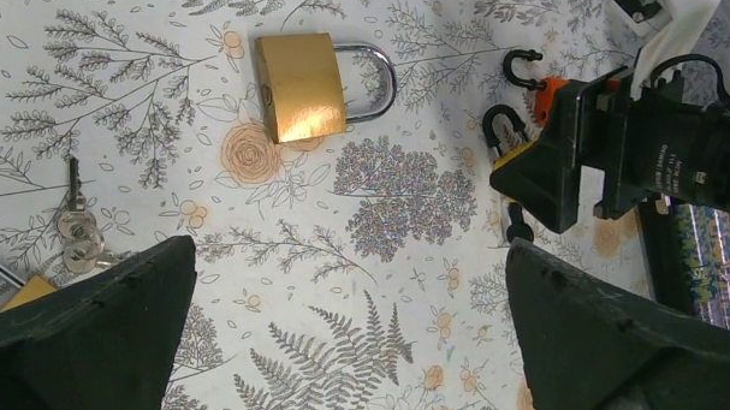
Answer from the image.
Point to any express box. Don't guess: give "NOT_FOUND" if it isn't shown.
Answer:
NOT_FOUND
Give the pixel coordinates of a brass padlock. Don't guess: give "NOT_FOUND" if it isn't shown.
Answer:
(304, 87)
